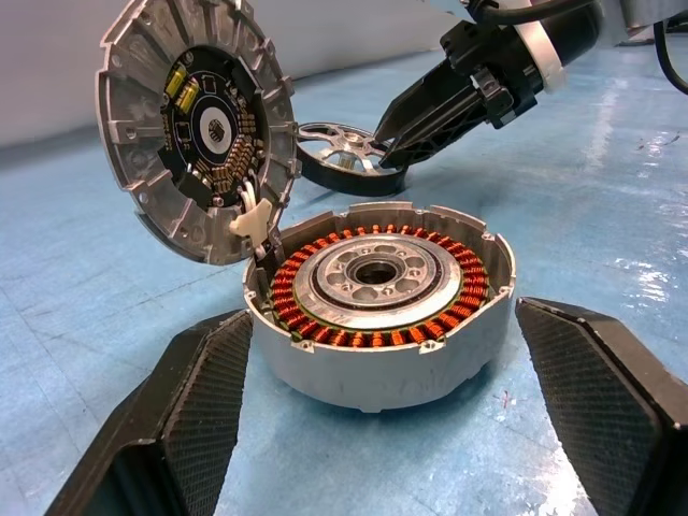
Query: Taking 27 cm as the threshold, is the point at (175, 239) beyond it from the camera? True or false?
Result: false
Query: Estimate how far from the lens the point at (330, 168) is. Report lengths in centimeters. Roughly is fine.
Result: 25 cm or so.
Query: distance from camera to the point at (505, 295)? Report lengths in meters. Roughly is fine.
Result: The camera is 0.12 m from the point at (505, 295).
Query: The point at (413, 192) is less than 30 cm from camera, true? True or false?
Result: true
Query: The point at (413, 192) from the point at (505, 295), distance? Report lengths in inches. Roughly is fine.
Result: roughly 5 in
